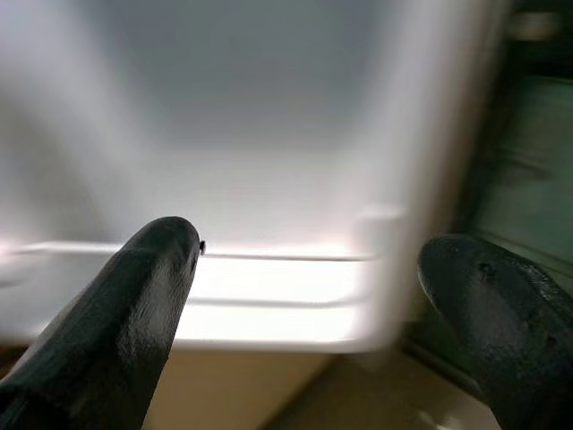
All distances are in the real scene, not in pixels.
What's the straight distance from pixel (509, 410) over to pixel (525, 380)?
0.3 inches
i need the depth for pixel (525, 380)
2.6 inches
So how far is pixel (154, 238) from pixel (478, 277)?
2.8 inches
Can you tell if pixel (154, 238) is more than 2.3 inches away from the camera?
yes
